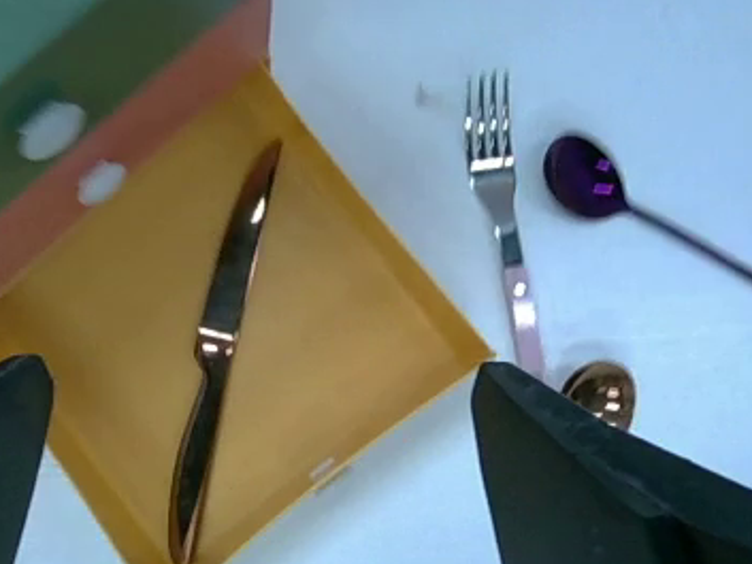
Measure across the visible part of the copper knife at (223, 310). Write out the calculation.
Real size ≈ 20.3 cm
Edges: (171, 556), (255, 159)
Size in pixels = √((255 - 171)² + (556 - 159)²) = 406 px
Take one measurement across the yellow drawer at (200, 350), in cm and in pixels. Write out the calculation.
Real size ≈ 19.5 cm
Edges: (62, 462), (371, 213)
Size in pixels = √((371 - 62)² + (462 - 213)²) = 397 px
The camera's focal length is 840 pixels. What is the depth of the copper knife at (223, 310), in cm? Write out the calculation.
Distance = focal length × real size / size in pixels = 840 × 20.3 / 406 = 42.0 cm
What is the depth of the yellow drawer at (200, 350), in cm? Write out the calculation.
Distance = focal length × real size / size in pixels = 840 × 19.5 / 397 = 41.3 cm
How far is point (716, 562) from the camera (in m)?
0.066
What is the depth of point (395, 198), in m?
0.433
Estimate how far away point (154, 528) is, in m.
0.410
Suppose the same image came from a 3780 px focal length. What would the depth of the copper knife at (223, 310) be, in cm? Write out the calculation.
Distance = focal length × real size / size in pixels = 3780 × 20.3 / 406 = 189.0 cm
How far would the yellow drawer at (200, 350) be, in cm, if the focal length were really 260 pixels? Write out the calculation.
Distance = focal length × real size / size in pixels = 260 × 19.5 / 397 = 12.8 cm
